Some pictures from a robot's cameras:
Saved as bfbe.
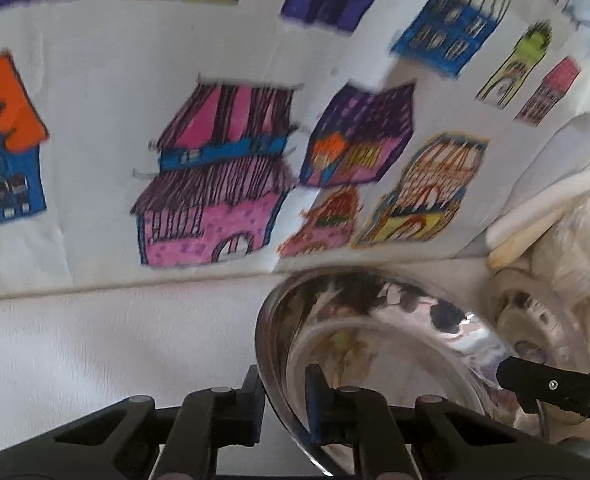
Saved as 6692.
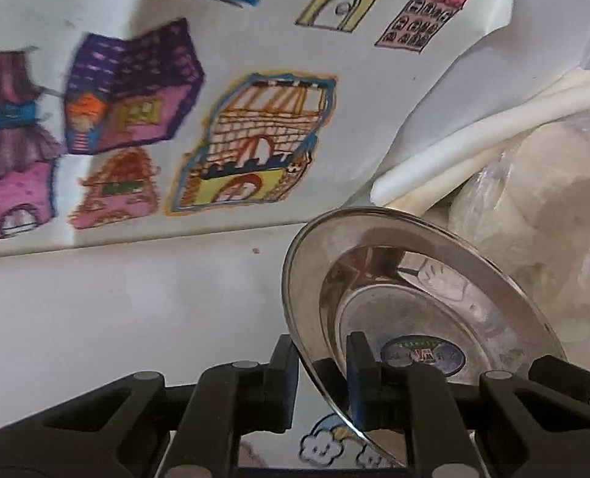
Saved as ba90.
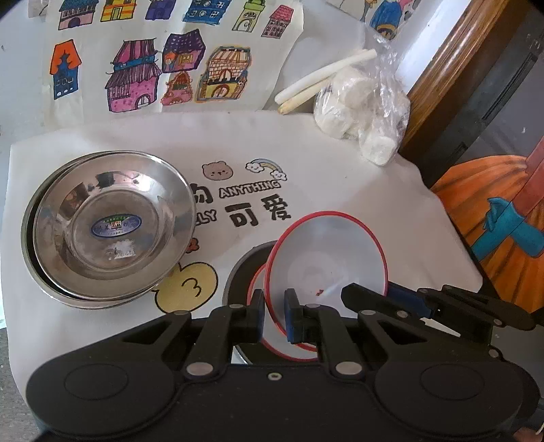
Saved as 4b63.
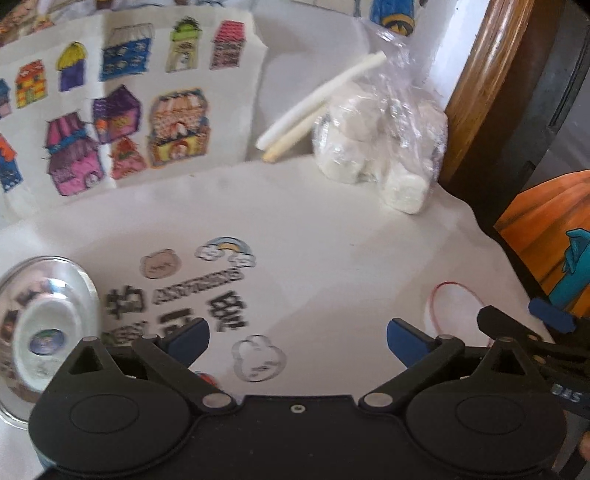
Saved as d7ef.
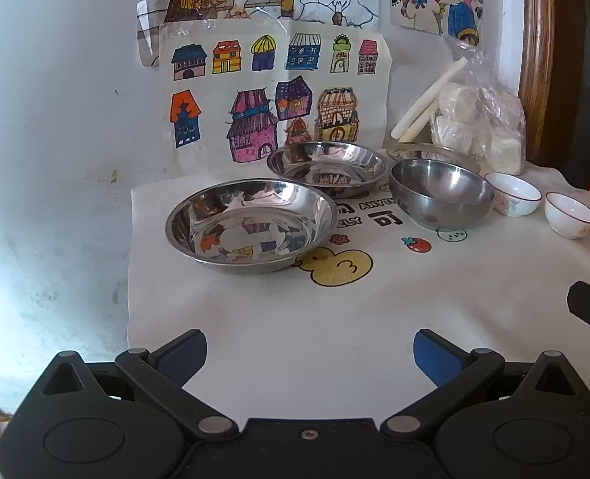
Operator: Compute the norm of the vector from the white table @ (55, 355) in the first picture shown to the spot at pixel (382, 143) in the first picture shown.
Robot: 195 mm
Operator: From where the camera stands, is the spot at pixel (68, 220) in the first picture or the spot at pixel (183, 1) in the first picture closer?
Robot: the spot at pixel (183, 1) in the first picture
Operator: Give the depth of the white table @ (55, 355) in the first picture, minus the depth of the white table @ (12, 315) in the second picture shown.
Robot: -42 mm
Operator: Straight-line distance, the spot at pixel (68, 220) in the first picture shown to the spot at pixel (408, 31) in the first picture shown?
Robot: 169 mm
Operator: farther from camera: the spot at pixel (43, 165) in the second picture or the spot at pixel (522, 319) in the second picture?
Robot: the spot at pixel (522, 319) in the second picture
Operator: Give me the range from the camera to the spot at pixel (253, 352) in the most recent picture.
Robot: 204 mm
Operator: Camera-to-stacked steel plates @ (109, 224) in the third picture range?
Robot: 201 mm
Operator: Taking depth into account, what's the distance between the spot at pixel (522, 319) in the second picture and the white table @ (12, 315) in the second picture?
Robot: 255 mm
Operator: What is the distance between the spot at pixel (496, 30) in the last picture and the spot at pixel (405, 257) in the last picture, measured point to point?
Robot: 657 mm
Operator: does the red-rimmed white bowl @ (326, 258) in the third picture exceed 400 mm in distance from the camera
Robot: nope
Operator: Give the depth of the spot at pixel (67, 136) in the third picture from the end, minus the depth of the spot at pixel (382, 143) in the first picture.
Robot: 42 mm
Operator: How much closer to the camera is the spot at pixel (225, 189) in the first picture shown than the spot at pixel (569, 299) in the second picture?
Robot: 160 mm
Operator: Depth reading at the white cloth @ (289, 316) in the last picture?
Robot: 232 mm
